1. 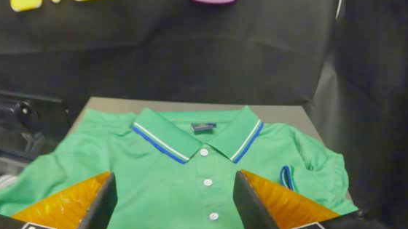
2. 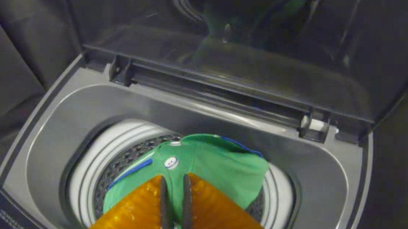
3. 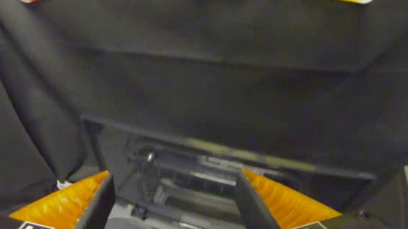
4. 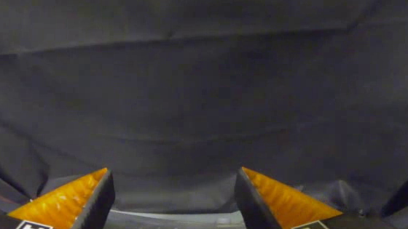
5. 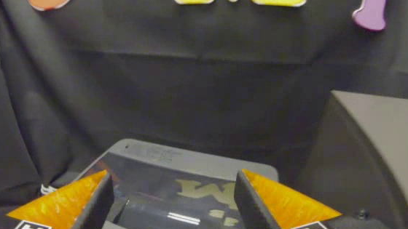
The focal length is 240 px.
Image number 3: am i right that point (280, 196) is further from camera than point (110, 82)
Nope
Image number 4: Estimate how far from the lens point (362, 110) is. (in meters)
0.472
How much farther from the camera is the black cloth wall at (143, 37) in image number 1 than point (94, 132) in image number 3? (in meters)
0.331
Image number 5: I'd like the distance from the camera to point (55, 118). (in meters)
0.605
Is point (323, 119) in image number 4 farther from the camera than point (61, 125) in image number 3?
Nope
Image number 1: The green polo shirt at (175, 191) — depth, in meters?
0.221
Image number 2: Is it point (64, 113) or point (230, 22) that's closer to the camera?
point (230, 22)
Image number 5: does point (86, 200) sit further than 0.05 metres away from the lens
Yep
